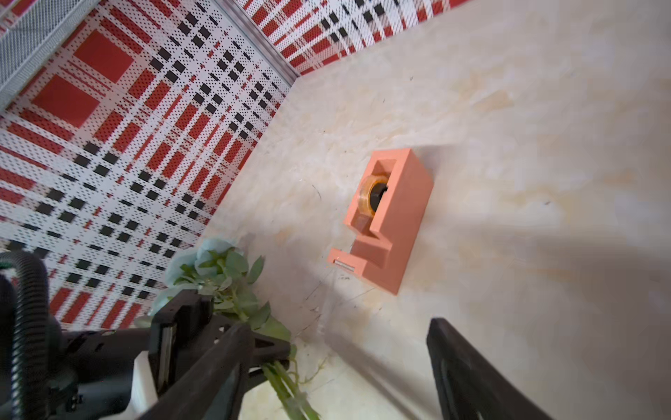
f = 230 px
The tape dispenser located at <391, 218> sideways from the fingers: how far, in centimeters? 4 to the right
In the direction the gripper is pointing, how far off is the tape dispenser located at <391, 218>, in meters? 0.11
